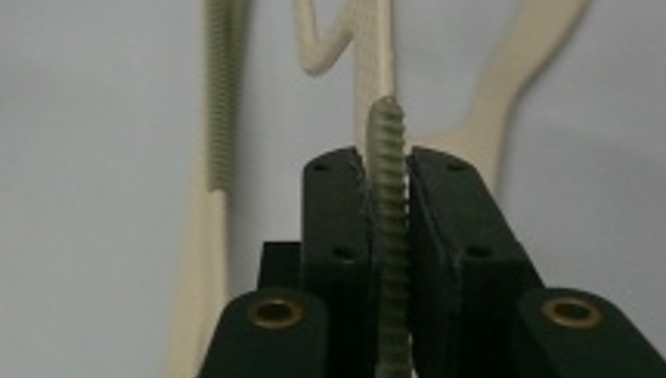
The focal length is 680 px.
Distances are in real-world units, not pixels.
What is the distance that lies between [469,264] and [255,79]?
148 millimetres

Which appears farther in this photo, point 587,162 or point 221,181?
point 221,181

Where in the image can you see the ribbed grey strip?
(394, 258)

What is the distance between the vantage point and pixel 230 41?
219 mm

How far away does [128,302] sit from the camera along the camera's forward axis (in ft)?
0.62

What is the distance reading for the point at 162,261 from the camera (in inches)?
7.58

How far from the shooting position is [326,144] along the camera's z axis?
0.19 metres

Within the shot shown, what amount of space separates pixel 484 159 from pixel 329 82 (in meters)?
0.06

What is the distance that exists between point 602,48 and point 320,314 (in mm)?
133

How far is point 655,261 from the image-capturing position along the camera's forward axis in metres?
0.14

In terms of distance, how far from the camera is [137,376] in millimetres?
178

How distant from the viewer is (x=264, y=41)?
0.717 feet

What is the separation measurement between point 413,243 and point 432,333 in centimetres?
1.5

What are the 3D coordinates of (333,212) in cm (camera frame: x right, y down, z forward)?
(0.0, 0.3, 8.9)

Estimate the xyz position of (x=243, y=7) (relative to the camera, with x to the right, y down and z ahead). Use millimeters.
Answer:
(-30, -61, 225)

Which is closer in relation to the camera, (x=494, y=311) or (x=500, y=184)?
(x=494, y=311)

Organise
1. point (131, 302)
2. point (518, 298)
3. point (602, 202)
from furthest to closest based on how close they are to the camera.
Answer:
1. point (131, 302)
2. point (602, 202)
3. point (518, 298)

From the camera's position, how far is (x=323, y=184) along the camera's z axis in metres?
0.10
